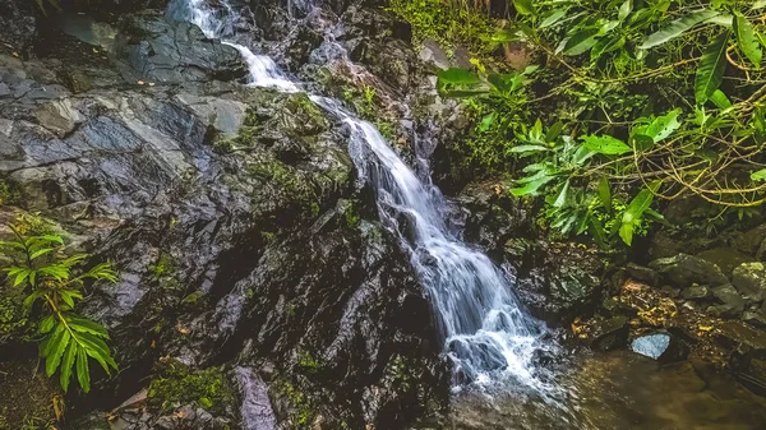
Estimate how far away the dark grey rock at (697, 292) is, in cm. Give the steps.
Opposite edges: (680, 292), (709, 292)
Actual span ~ 38.3 cm
Span in the image = 709 - 680 = 29 px
Focal length ~ 450 px
Distance = focal length * actual span / span in the image = 450 * 38.3 / 29 = 594.3 cm
